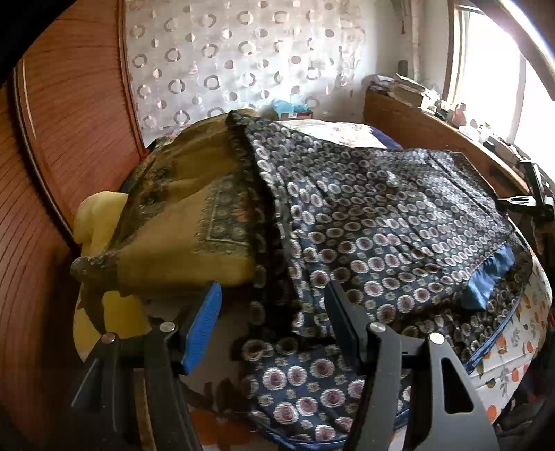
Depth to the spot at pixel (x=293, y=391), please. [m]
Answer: Depth: 0.101 meters.
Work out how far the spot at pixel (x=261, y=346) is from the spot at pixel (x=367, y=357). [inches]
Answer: About 3.1 inches, straight-line.
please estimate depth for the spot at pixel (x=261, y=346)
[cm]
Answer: Approximately 12.3 centimeters.
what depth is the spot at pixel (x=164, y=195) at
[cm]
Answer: Depth: 19.1 centimeters.
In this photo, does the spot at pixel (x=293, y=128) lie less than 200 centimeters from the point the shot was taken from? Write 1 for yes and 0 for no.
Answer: 1
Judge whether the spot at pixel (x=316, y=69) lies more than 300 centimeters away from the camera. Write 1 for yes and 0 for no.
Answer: 0
